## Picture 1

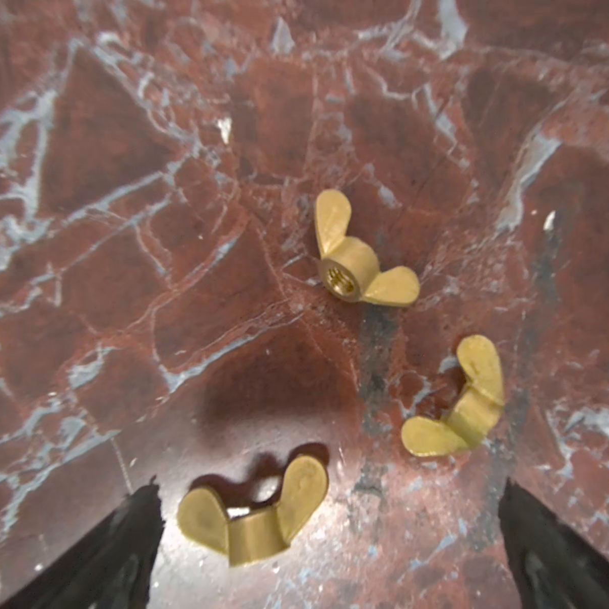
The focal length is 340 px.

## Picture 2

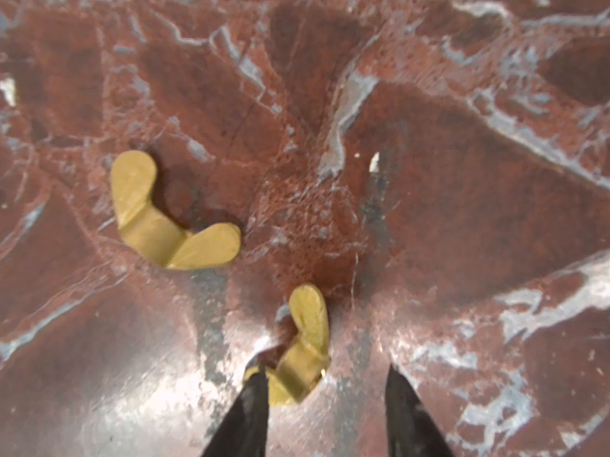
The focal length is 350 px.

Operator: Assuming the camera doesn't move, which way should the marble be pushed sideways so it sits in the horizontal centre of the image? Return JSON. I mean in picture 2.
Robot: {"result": "left"}
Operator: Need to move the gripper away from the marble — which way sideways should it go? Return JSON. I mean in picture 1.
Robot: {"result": "right"}
